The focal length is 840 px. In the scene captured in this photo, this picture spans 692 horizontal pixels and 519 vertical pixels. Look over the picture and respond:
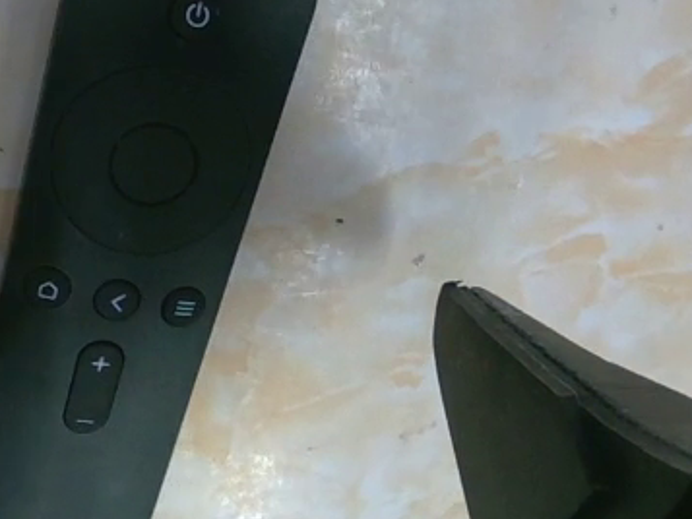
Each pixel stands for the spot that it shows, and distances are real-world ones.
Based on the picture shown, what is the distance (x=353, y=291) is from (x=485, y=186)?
0.108 ft

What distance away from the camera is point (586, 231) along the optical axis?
183mm

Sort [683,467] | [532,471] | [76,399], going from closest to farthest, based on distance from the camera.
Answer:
[683,467] → [532,471] → [76,399]

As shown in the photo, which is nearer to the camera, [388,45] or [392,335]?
[388,45]

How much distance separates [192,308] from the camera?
0.476 feet

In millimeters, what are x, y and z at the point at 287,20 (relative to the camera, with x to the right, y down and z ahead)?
(-9, -37, 126)

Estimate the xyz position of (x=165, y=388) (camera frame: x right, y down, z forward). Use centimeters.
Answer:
(-3.3, 2.3, 15.2)

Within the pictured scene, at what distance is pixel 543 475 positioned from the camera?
0.111 meters

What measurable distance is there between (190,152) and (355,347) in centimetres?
6.4

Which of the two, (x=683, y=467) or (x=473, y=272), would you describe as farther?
(x=473, y=272)

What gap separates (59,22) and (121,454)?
0.267ft

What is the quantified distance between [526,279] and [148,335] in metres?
0.083

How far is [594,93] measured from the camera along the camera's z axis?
0.167 m

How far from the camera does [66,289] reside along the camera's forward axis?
135mm

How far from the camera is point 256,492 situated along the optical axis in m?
0.188

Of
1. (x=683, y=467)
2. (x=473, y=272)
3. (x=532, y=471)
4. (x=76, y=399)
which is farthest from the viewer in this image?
(x=473, y=272)

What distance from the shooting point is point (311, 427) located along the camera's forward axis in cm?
18.4

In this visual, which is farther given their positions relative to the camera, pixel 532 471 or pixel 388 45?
pixel 388 45

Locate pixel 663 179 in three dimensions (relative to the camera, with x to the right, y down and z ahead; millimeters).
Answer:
(65, -17, 183)

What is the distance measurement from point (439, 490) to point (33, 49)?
0.139 metres

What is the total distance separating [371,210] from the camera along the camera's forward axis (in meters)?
0.163

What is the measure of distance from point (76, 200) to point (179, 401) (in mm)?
46

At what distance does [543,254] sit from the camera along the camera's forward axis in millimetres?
182
